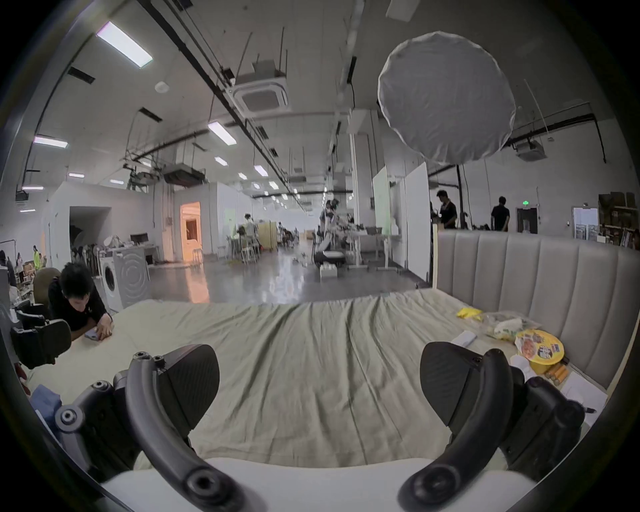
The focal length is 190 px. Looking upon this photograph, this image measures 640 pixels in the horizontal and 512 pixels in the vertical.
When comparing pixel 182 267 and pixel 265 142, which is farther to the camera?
pixel 265 142

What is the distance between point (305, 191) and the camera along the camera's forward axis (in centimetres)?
718.7

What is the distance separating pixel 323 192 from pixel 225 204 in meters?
3.91

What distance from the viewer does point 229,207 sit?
6.92 meters

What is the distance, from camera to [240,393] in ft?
1.17

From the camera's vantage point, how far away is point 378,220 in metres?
4.25

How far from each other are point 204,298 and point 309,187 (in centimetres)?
590.4

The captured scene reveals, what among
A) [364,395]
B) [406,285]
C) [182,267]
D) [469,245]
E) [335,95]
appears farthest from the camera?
[182,267]

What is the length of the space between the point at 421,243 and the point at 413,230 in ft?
1.19

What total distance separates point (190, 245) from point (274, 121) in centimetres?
563.7

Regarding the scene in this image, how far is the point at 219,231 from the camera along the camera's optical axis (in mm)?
6371

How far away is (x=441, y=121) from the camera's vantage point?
0.75 meters

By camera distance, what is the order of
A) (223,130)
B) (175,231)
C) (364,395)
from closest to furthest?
(364,395) → (223,130) → (175,231)

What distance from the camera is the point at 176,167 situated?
4.80 metres

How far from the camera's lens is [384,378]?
400 millimetres

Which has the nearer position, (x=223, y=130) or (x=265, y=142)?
(x=223, y=130)

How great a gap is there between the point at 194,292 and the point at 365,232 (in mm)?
3610

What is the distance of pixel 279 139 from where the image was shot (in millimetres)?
6295

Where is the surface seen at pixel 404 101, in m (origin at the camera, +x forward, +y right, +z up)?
(0.760, 0.477, 0.872)

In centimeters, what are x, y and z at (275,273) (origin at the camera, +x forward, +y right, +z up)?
(415.3, -100.1, -38.4)

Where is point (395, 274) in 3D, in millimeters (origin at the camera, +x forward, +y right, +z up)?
(3352, 1408, -346)

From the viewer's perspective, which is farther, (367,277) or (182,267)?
(182,267)

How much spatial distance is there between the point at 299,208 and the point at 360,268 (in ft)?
13.40
